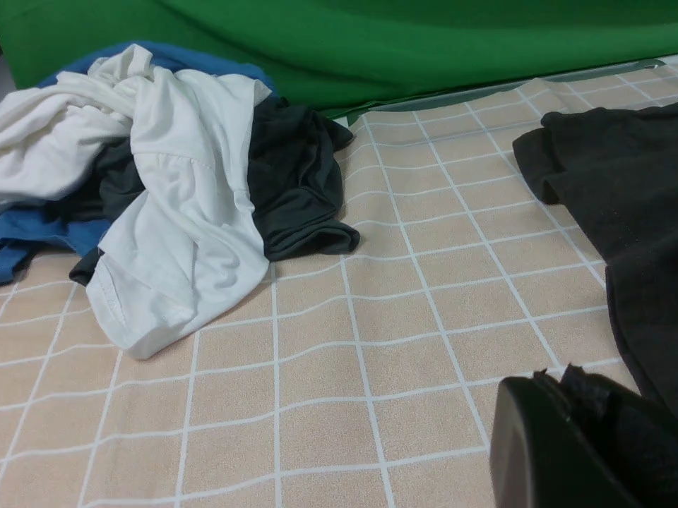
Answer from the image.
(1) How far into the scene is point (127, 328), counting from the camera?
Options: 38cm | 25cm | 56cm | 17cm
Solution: 38cm
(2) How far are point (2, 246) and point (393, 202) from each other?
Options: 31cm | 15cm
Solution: 31cm
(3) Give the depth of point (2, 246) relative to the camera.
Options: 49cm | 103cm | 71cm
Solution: 49cm
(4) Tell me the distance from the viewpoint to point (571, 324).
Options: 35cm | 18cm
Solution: 35cm
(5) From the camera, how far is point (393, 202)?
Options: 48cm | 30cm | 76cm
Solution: 48cm
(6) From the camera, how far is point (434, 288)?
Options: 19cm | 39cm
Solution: 39cm
